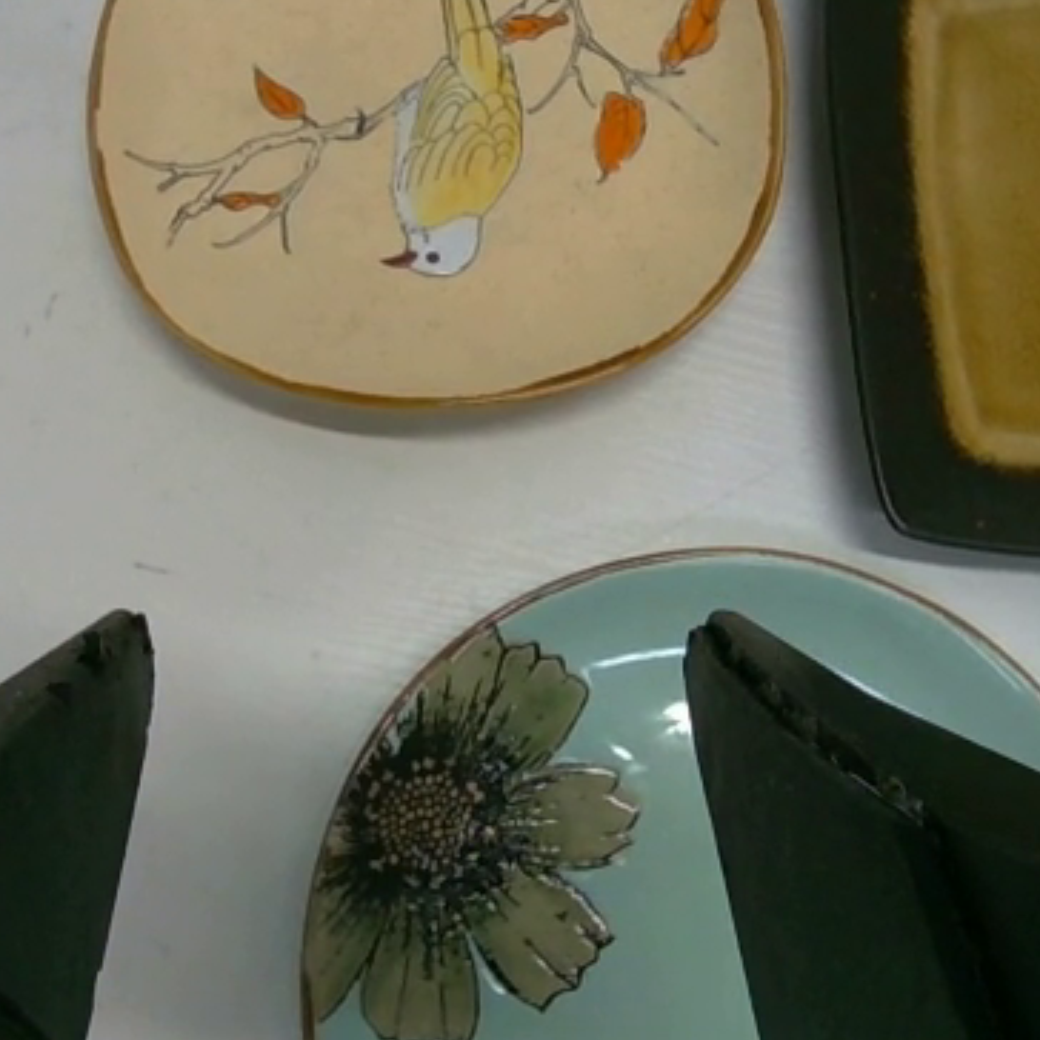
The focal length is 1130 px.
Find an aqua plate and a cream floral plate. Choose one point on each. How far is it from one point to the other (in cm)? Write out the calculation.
Aqua plate: pixel (521, 955), depth ~ 27.7 cm
Cream floral plate: pixel (438, 110), depth ~ 33.6 cm
Difference in the image plane ~ 22.8 cm
Depth difference = 33.6 - 27.7 = 5.9 cm
Straight-line distance = sqrt(difference in the image plane**2 + depth difference**2) = sqrt(22.8**2 + 5.9**2) = 23.6 cm
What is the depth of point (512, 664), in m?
0.28
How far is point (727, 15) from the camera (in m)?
0.33
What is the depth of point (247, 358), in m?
0.31
